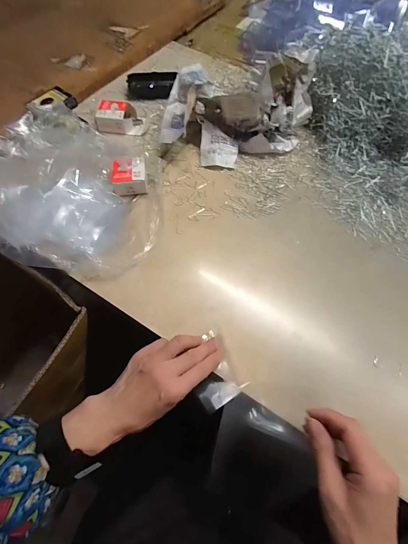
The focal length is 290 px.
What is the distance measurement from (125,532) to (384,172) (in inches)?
26.30

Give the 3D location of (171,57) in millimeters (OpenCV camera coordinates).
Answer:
(-74, -490, 656)

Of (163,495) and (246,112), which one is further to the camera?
(246,112)

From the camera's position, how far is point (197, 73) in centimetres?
50.0

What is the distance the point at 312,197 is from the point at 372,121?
0.16m

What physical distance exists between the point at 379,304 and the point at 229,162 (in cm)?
32.5

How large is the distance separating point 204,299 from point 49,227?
249mm

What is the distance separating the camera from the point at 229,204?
0.47 m

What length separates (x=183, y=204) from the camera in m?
0.47

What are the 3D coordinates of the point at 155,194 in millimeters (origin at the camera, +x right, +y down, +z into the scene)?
(-80, -129, 477)

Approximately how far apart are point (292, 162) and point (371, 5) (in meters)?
0.46

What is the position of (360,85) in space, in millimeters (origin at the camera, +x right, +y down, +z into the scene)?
(254, -303, 467)

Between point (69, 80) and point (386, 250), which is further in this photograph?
point (69, 80)

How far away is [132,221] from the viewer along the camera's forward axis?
444 millimetres

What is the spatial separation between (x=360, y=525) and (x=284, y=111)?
54.8 cm

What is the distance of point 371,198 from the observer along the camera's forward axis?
1.567 ft

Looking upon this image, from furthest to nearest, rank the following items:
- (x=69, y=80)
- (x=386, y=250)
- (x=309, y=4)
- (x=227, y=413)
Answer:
(x=309, y=4), (x=69, y=80), (x=386, y=250), (x=227, y=413)

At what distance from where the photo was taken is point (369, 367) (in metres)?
0.36

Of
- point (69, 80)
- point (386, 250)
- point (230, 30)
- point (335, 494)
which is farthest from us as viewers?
point (230, 30)

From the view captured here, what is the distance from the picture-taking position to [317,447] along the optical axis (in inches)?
10.74

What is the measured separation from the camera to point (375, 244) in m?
0.44

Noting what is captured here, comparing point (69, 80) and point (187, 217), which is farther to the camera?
point (69, 80)

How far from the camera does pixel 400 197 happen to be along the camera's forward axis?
47.1 centimetres
